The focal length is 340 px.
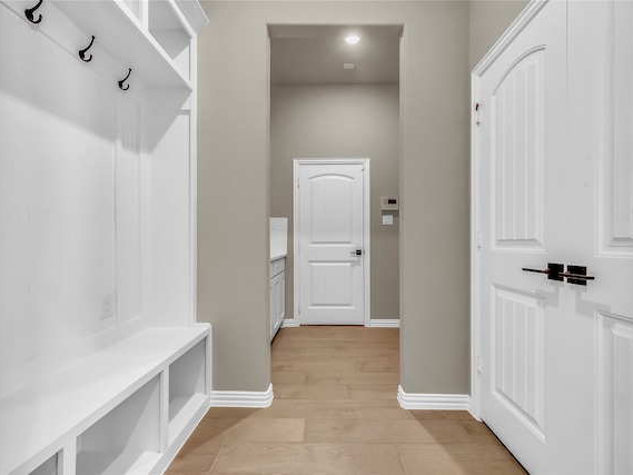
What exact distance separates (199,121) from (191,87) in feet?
0.67

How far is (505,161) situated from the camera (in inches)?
65.2

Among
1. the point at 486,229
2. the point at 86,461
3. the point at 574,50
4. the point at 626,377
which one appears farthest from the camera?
the point at 486,229

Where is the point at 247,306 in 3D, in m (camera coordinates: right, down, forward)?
(-0.43, 0.43, 2.15)

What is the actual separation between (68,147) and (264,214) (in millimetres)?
1025

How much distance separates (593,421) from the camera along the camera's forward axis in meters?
1.11

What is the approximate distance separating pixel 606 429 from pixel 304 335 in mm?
2857

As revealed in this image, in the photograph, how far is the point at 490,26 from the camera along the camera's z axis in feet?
5.95

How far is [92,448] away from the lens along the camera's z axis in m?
1.51

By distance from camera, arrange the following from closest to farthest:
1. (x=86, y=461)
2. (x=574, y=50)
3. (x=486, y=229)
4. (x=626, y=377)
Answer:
(x=626, y=377) → (x=574, y=50) → (x=86, y=461) → (x=486, y=229)

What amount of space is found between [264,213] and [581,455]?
1.84 m

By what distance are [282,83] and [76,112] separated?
9.75 ft

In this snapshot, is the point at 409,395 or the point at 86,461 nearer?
the point at 86,461

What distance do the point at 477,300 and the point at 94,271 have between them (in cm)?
201

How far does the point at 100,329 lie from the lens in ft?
5.37

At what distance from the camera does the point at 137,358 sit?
5.10ft

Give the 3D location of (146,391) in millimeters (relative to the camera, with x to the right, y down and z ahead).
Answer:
(-746, 674, 1517)

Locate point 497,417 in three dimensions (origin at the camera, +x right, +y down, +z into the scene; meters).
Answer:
(0.94, 0.93, 1.74)

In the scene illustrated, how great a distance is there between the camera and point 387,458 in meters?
1.61

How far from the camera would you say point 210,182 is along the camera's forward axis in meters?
2.16

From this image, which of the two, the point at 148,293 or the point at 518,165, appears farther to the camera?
the point at 148,293

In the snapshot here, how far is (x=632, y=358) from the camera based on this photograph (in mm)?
979

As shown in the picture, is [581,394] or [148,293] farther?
[148,293]
